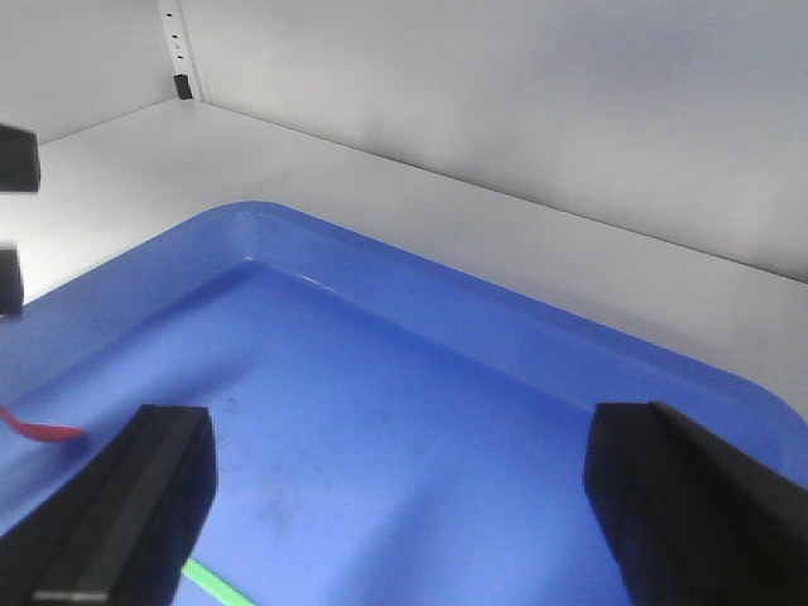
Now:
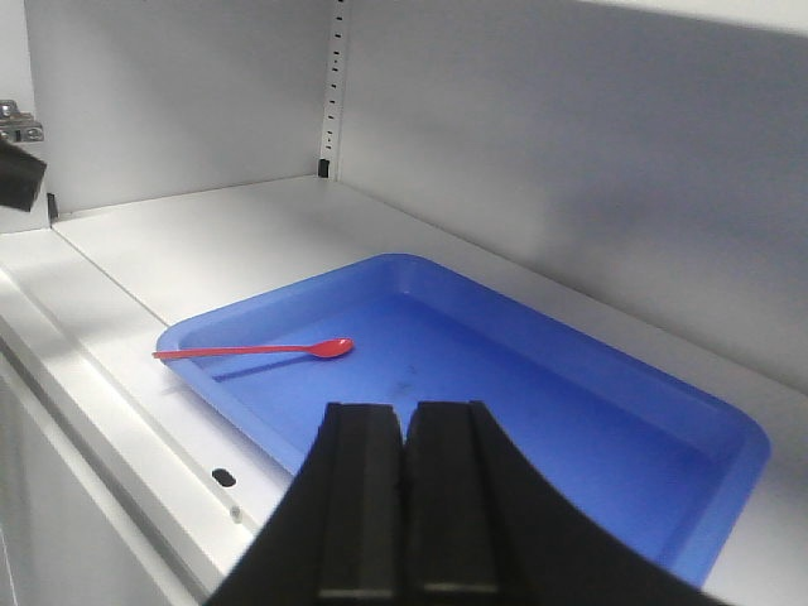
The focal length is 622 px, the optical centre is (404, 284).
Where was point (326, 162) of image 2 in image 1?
[184, 77]
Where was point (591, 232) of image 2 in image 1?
[522, 109]
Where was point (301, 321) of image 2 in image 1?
[59, 351]
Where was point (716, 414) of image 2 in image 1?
[727, 408]
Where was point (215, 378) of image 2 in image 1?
out of view
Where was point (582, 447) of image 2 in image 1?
[497, 509]
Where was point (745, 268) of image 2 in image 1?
[758, 122]
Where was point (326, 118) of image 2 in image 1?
[164, 16]
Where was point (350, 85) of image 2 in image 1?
out of view
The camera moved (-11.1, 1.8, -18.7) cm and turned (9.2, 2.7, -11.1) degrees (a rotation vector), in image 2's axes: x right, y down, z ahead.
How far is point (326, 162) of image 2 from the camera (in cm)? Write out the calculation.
Match in image 1: (184, 77)
Lens distortion: small
Without the rotation = (184, 77) rotated by (-9.2, -2.7, 11.1) degrees = (195, 141)
Shift in x = 195 − 326 = -131 px
Pixels from centre = 195 − 404 = -209 px
Depth = (focal length × move right − pixels from centre × move ahead) ÷ shift = (622 × (-11.1) − (-209) × (-18.7)) ÷ (-131) = (-6904.2 − 3908.3) ÷ (-131) = -10812.5 ÷ (-131) = 82.5 cm
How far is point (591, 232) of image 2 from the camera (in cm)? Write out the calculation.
Match in image 1: (522, 109)
Lens distortion: small
Without the rotation = (522, 109) rotated by (-9.2, -2.7, 11.1) degrees = (510, 235)
Shift in x = 510 − 591 = -81 px
Pixels from centre = 510 − 404 = 106 px
Depth = (focal length × move right − pixels from centre × move ahead) ÷ shift = (622 × (-11.1) − 106 × (-18.7)) ÷ (-81) = (-6904.2 − (-1982.2)) ÷ (-81) = -4922 ÷ (-81) = 60.8 cm
